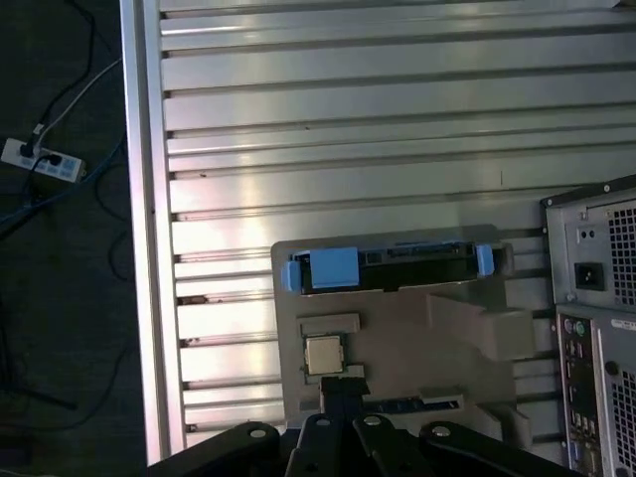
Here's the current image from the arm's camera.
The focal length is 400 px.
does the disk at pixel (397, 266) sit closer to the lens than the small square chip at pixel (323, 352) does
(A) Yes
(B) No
A
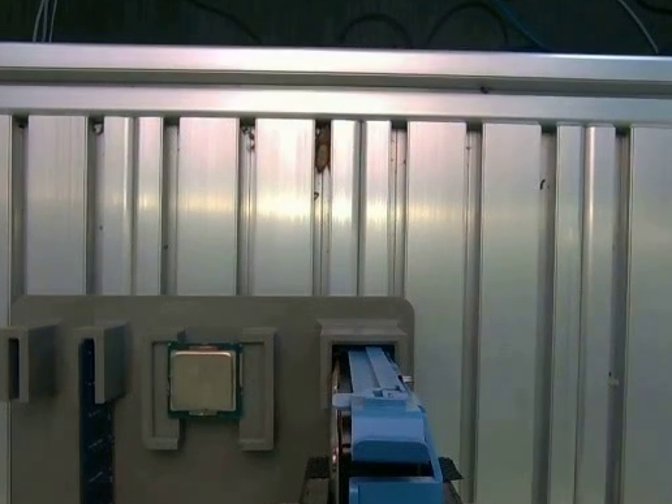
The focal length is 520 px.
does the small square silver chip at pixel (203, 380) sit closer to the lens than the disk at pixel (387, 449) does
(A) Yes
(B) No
B
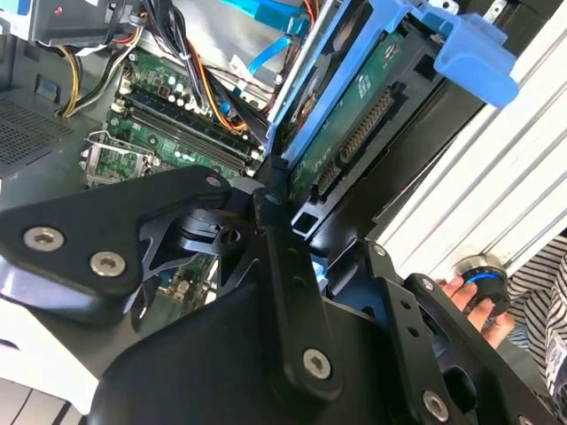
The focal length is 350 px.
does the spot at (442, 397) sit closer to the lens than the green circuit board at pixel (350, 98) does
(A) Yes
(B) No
A
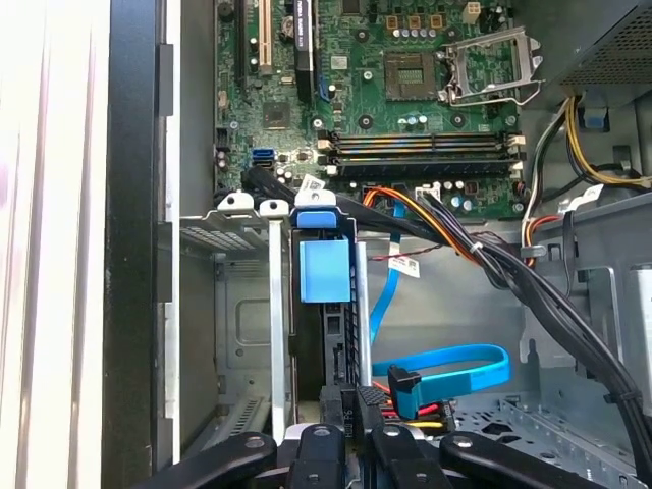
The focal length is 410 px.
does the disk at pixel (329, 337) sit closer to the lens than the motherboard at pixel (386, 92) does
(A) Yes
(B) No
A
